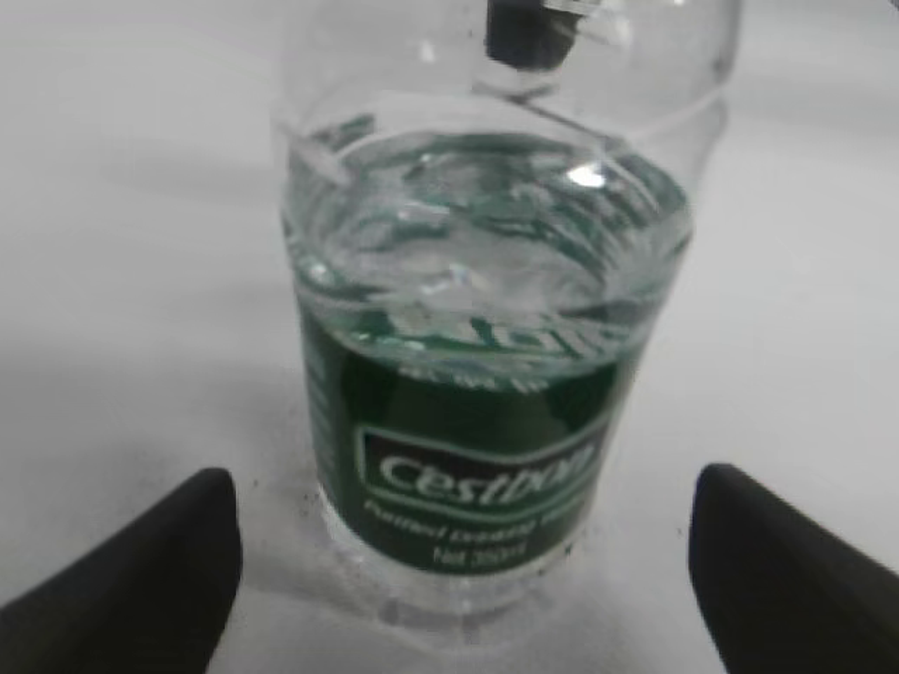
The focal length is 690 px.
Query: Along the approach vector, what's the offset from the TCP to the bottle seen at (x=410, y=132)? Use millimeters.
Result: 207 mm in the pointing direction.
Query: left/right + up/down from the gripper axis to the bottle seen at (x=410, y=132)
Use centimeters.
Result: It's 2.1 cm left and 4.2 cm up in the gripper's frame.
